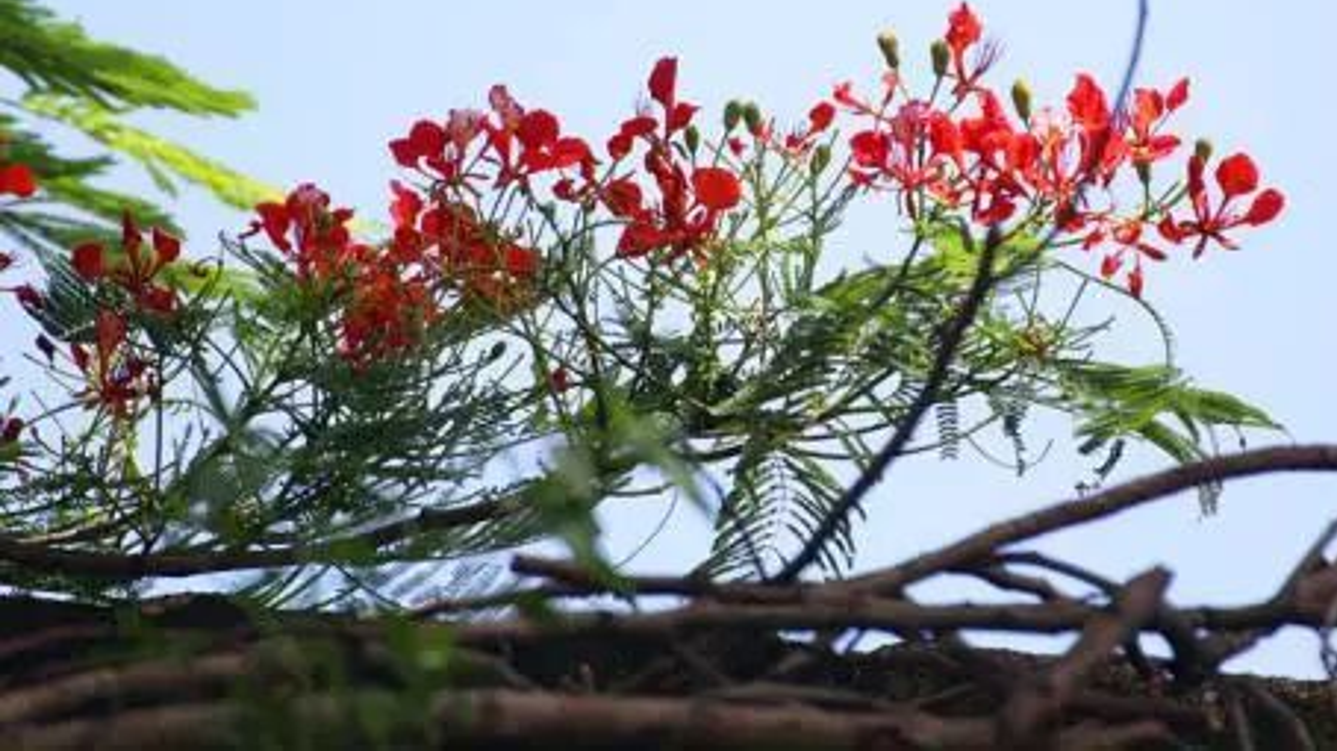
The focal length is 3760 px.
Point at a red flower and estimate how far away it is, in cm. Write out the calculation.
Position in the image: (1226, 207)
Edge pixels: (1164, 237), (1258, 181)
Apparent size = sqrt((1258 - 1164)^2 + (237 - 181)^2) = 109 px
Real size: about 8.0 cm
Distance from the camera = focal length * real size / apparent size = 3760 * 8.0 / 109 = 276.0 cm
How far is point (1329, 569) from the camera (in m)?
1.730
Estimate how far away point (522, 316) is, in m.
2.560
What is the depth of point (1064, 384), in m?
2.553
